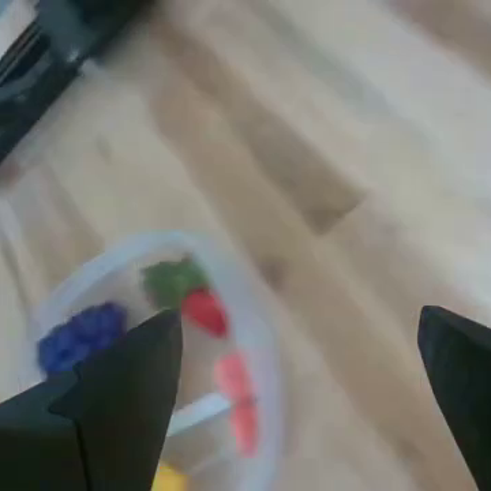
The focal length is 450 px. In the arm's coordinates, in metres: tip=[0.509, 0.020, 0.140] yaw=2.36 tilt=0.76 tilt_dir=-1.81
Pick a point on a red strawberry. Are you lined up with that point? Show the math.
Red strawberry: pixel (201, 306)
Where the gripper would land if it went straight down: (400, 350)
Error right in the picture ≈ -0.119 m
Error up in the picture ≈ 0.029 m
Picture right, in the arm's axes = (cos(yaw), sin(yaw)) = (cos(2.36), sin(2.36)) = (-0.710, 0.704)
Picture up, in the arm's axes = (-sin(yaw), cos(yaw)) = (-0.704, -0.710)
Move = error right · picture right + error up · picture up = -0.119 · (-0.710, 0.704) + 0.029 · (-0.704, -0.710) = (0.064, -0.104) m
New position = tip + move = (0.509, 0.020) + (0.064, -0.104) = (0.573, -0.084) m
Distance to move = √(0.064² + (-0.104)²) = 0.122 m
Lined up (within 0.02 m)? 0.122 ≥ 0.02, so no
